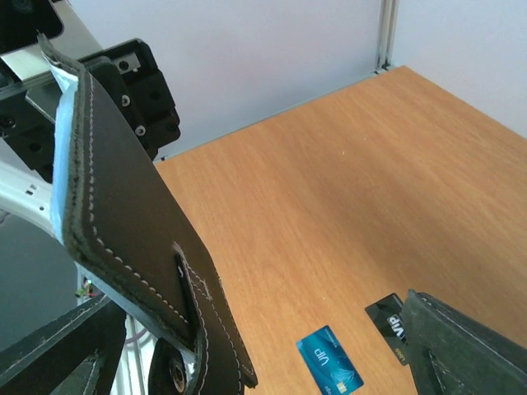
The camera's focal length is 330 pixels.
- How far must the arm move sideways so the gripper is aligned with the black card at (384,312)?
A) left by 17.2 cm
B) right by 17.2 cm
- B)
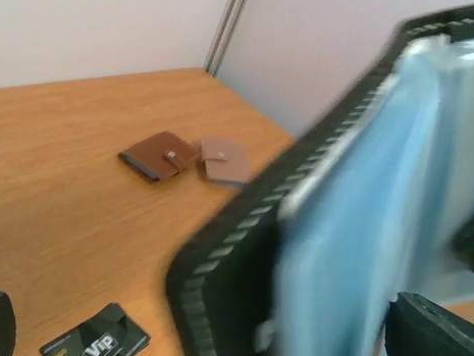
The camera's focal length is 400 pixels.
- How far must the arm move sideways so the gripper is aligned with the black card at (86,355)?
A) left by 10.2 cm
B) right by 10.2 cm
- A)
